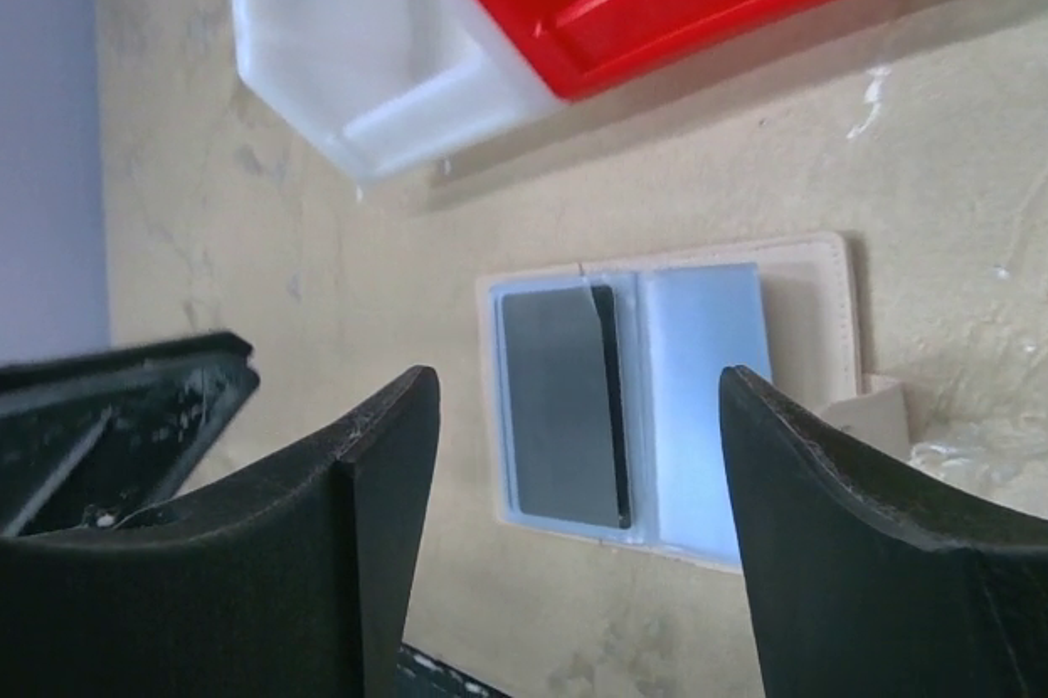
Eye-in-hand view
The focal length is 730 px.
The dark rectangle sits 274 mm from the camera.
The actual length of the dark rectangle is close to 87 mm.
